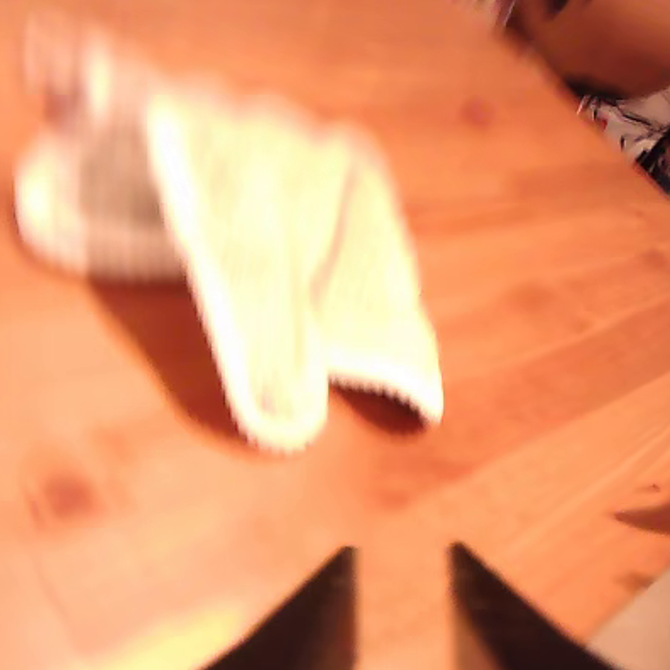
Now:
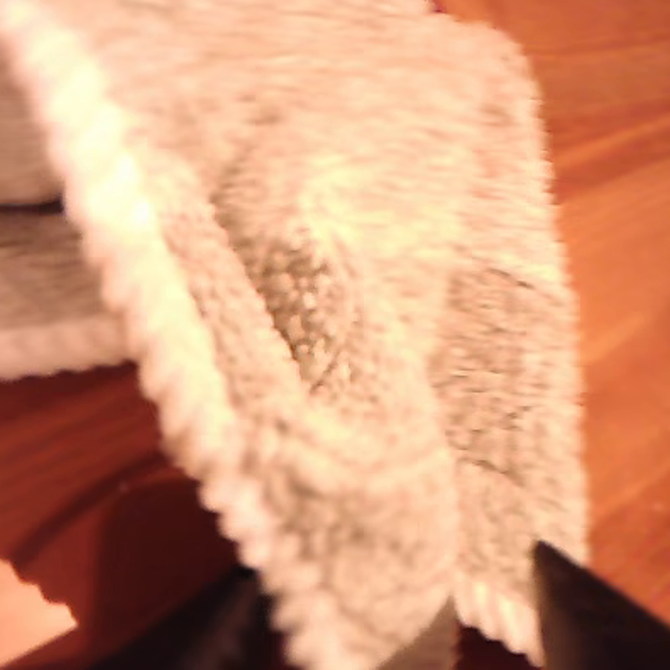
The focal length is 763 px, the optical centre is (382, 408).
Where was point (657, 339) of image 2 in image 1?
[495, 306]
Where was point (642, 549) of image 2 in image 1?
[488, 399]
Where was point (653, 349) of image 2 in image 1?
[492, 310]
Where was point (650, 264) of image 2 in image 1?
[488, 272]
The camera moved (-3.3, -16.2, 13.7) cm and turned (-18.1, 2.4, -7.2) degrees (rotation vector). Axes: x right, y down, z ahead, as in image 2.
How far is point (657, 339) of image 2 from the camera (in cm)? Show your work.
Match in image 1: (495, 306)
Lens distortion: small
Without the rotation = (495, 306) rotated by (18.1, -2.4, 7.2) degrees = (501, 58)
Disparity in y = 58 - 339 = -281 px
Pixels from centre = 58 - 408 = -350 px
Depth = (focal length * move down - pixels from centre * move ahead) / disparity = (763 * (-16.2) - (-350) * 13.7) / (-281) = (-12360.6 - (-4795)) / (-281) = -7565.6 / (-281) = 26.9 cm
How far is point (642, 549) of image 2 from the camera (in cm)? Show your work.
Match in image 1: (488, 399)
Lens distortion: small
Without the rotation = (488, 399) rotated by (18.1, -2.4, 7.2) degrees = (476, 162)
Disparity in y = 162 - 549 = -387 px
Pixels from centre = 162 - 408 = -246 px
Depth = (focal length * move down - pixels from centre * move ahead) / disparity = (763 * (-16.2) - (-246) * 13.7) / (-387) = (-12360.6 - (-3370.2)) / (-387) = -8990.4 / (-387) = 23.2 cm
